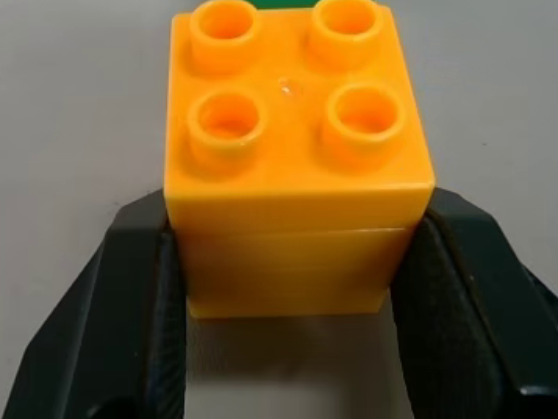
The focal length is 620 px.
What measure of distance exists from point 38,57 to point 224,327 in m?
0.075

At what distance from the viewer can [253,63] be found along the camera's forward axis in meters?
0.084

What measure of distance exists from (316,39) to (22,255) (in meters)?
0.057

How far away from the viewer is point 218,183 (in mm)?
73

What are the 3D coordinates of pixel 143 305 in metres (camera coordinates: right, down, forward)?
(-0.015, 0.011, 0.068)

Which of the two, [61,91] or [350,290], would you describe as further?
[61,91]

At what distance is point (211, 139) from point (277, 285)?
1.17 inches

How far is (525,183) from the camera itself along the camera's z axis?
0.109m

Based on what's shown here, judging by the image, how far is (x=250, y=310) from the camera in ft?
0.324

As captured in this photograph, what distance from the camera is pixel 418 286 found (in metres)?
0.086

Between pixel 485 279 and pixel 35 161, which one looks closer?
pixel 485 279

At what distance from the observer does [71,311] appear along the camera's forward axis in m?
0.072

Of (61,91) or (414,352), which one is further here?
(61,91)

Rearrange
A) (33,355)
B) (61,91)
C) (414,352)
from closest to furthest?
(33,355) < (414,352) < (61,91)

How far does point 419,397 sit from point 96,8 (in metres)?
0.106

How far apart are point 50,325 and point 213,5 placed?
4.7 centimetres

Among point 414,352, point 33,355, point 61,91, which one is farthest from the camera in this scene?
point 61,91

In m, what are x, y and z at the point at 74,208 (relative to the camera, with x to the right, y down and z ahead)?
(-0.034, 0.000, 0.102)

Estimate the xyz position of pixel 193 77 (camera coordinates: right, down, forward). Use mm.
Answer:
(-12, -18, 83)

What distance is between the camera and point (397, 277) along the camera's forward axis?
0.095 metres

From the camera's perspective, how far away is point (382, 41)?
8.7 centimetres

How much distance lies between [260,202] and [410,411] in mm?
36

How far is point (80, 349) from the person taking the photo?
6.4 centimetres
